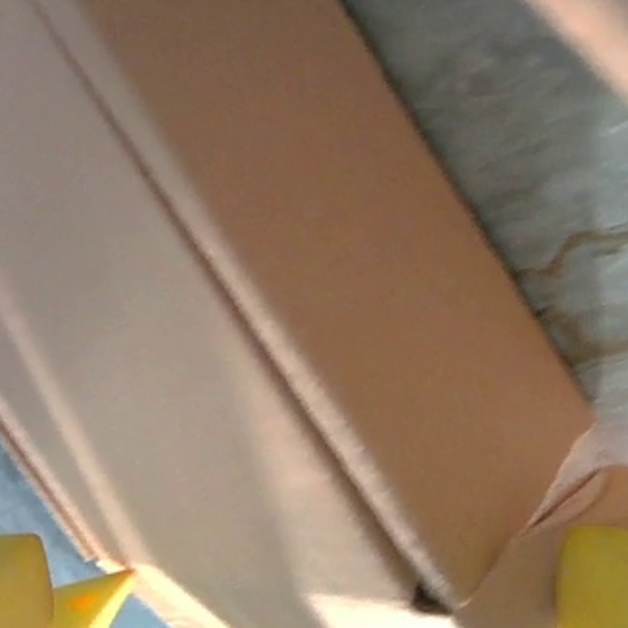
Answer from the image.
Input: gripper-frame offset to the box located at <189, 252>?
A) 0.6 inches to the left, then 1.4 inches up, then 0.6 inches forward
B) 0.6 inches to the left, then 1.4 inches down, then 0.6 inches forward
Output: A
